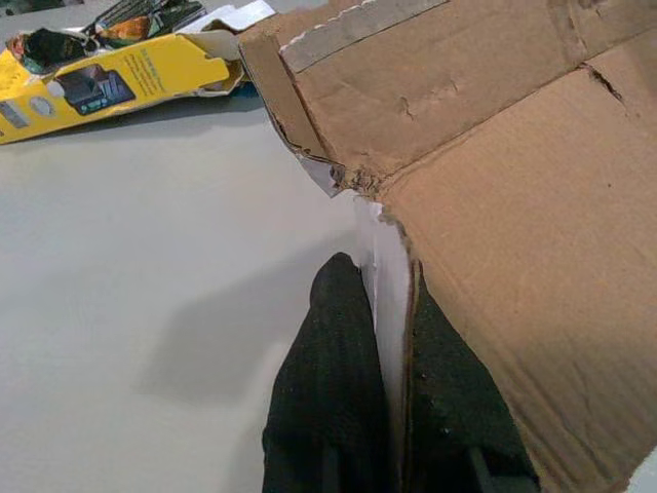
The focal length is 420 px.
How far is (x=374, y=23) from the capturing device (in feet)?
0.396

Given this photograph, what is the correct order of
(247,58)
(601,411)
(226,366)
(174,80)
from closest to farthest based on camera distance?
(601,411), (247,58), (226,366), (174,80)

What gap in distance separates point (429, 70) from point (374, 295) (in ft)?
0.285

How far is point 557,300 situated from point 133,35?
294 mm

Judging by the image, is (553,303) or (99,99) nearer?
(553,303)

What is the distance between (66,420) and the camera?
13.2 centimetres

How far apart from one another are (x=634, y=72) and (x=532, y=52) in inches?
1.70

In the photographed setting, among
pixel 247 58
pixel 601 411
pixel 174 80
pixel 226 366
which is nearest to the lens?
pixel 601 411

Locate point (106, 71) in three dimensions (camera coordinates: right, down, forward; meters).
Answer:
(-0.137, -0.109, 0.252)

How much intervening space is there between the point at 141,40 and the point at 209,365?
0.783ft

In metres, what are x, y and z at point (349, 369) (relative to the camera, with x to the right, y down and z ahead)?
(0.003, 0.018, 0.063)

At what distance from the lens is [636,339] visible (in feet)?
0.343

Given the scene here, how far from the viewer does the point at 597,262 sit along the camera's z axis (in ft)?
0.387

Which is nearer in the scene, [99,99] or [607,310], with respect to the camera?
[607,310]

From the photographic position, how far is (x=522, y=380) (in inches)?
3.66

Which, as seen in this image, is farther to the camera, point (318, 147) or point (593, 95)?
point (593, 95)

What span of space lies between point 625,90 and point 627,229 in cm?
5.9

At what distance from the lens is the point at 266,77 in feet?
0.372

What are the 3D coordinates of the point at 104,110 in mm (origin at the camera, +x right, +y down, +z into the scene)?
(-147, -90, 267)

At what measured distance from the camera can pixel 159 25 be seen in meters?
0.280

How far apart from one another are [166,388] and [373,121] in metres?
0.107

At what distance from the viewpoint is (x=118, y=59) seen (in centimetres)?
24.7

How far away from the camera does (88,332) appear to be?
156 millimetres
